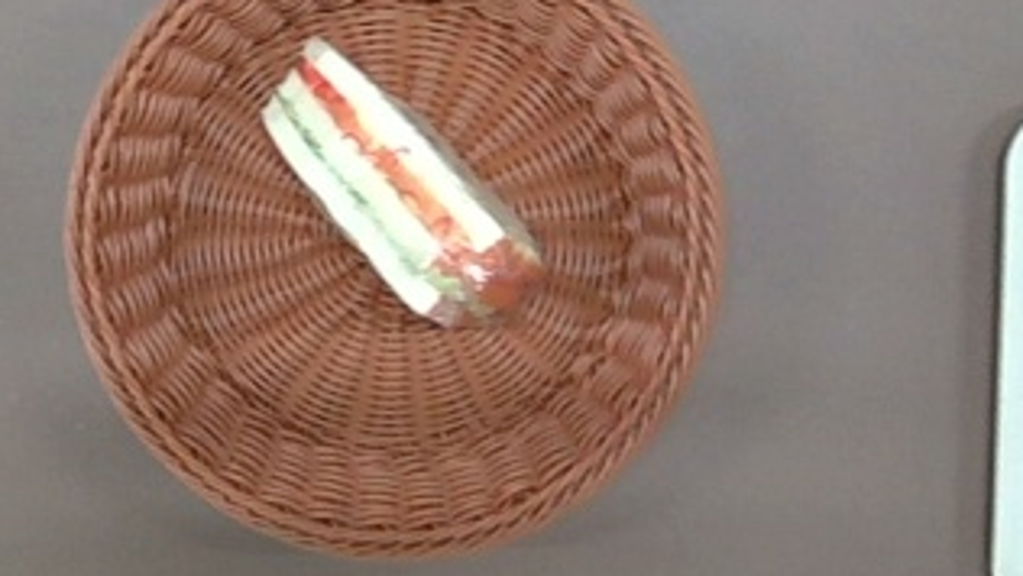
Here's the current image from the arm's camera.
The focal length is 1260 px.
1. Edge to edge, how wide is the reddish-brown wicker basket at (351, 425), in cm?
About 29.1 centimeters across.
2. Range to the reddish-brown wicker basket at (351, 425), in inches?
The camera is 24.3 inches from the reddish-brown wicker basket at (351, 425).
